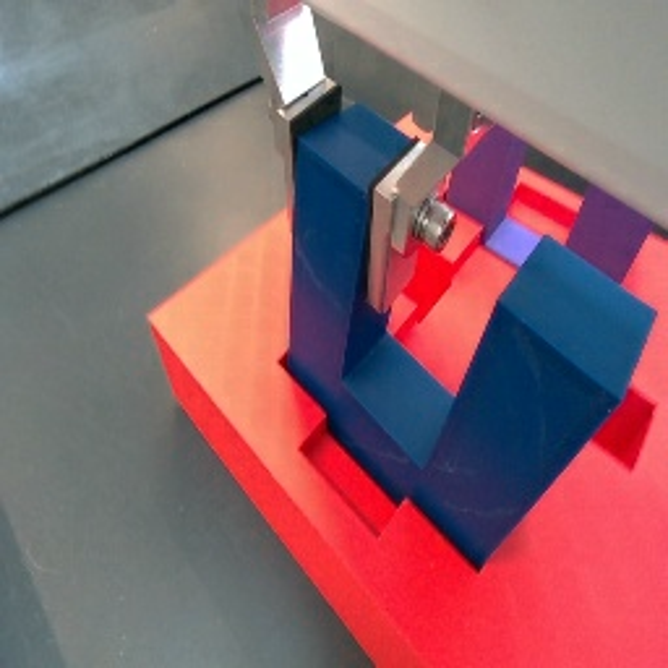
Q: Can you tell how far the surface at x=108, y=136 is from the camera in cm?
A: 36.9
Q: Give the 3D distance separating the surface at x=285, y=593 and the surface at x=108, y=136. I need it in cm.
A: 34.2
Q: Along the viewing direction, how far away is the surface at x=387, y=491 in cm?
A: 16.3
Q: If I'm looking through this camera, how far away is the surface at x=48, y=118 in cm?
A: 34.6
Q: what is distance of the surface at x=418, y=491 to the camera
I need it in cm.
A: 14.9
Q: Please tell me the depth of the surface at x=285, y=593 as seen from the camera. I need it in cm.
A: 18.6
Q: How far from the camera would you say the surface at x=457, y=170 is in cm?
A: 23.9
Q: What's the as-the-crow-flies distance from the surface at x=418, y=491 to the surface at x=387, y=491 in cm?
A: 1.8
